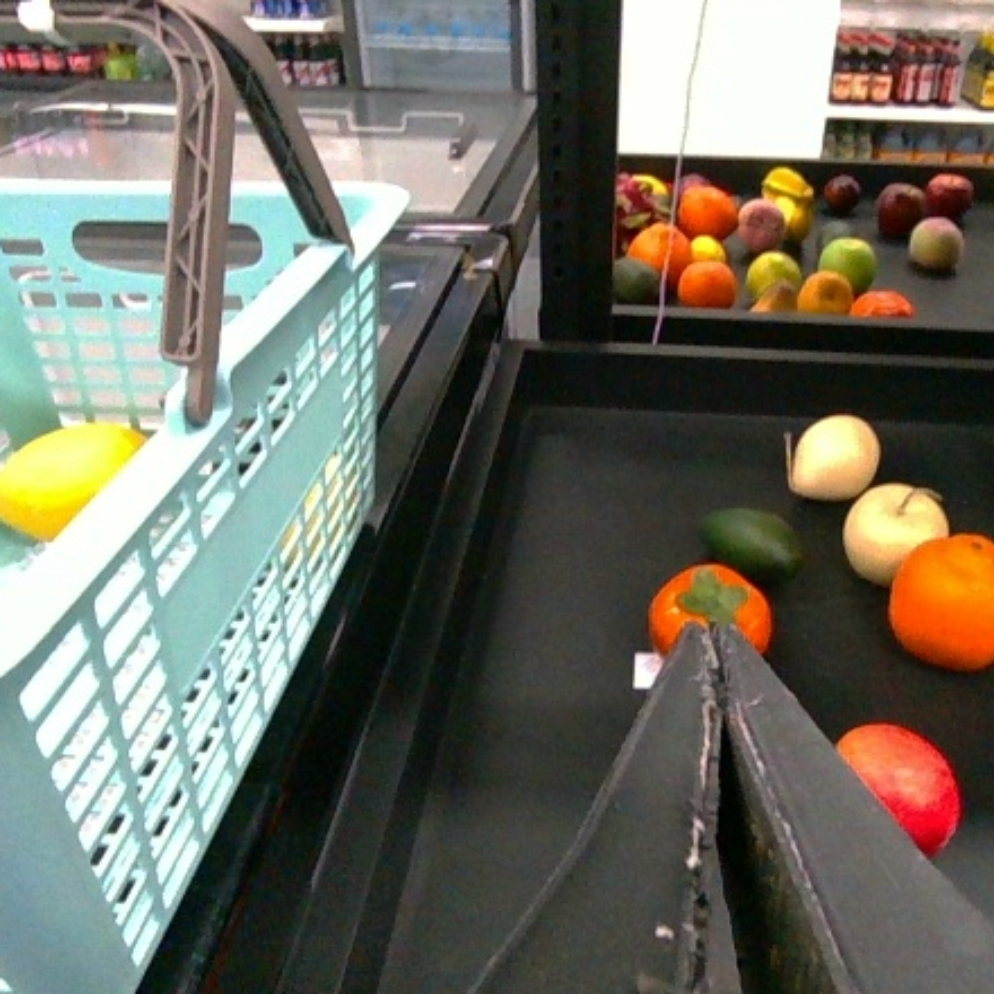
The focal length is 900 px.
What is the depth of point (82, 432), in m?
0.499
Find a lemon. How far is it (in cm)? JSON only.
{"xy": [48, 480], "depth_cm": 47.8}
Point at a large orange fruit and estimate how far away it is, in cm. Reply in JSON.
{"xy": [956, 597], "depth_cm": 64.2}
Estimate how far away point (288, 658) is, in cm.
40.9
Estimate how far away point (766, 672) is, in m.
0.087
